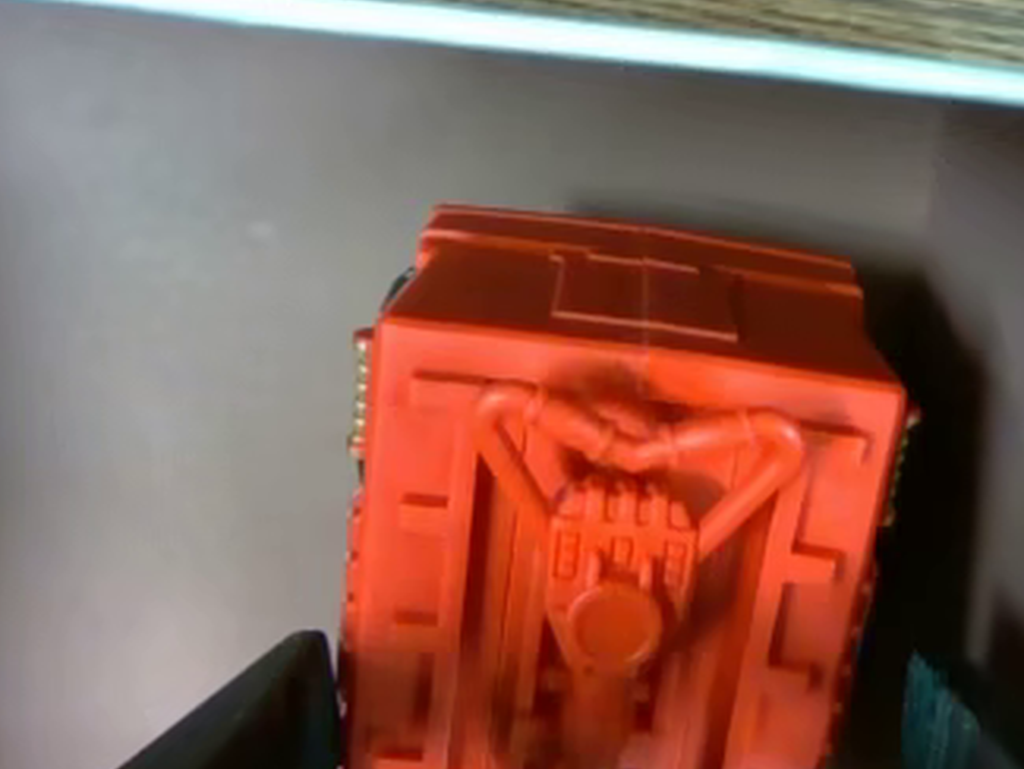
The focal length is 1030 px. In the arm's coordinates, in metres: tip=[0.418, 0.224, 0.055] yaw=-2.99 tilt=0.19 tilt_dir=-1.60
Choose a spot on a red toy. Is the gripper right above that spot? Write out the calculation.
Red toy: at (619, 502)
Spot straight below the gripper: (637, 683)
Gap right in the image ~ -0.002 m
Gap up in the image ~ 0.022 m
Image right, in the arm's axes = (cos(yaw), sin(yaw)) = (cos(-2.99), sin(-2.99)) = (-0.989, -0.151)
Image up, in the arm's axes = (-sin(yaw), cos(yaw)) = (0.151, -0.989)
Move = gap right * image right + gap up * image up = -0.002 * (-0.989, -0.151) + 0.022 * (0.151, -0.989) = (0.005, -0.021) m
New position = tip + move = (0.418, 0.224) + (0.005, -0.021) = (0.423, 0.203) m
Length of the move = sqrt(0.005**2 + (-0.021)**2) = 0.022 m
Lined up (within 0.02 m)? 0.022 >= 0.02, so no
